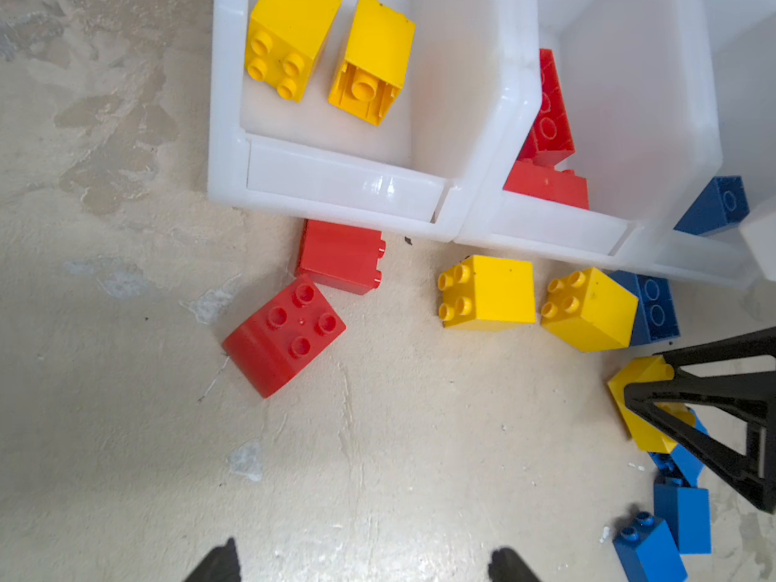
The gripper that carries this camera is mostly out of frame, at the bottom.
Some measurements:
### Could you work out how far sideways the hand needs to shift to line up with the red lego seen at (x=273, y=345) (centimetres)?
From here, 4.2 centimetres left.

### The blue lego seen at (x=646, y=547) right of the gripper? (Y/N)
Y.

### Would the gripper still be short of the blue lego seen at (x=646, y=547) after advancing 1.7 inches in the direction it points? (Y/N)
Y.

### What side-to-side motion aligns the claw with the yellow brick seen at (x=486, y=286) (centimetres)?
Roughly 5.9 centimetres right for the yellow brick seen at (x=486, y=286).

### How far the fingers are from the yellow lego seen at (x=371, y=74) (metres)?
Around 0.202 metres to the yellow lego seen at (x=371, y=74).

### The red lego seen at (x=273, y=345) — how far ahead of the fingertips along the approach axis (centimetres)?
9.9 centimetres forward.

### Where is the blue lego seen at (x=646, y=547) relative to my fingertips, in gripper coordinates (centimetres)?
In the end effector's own frame, reaching the blue lego seen at (x=646, y=547) takes a move of 16.6 centimetres right, 12.7 centimetres down and 10.5 centimetres forward.

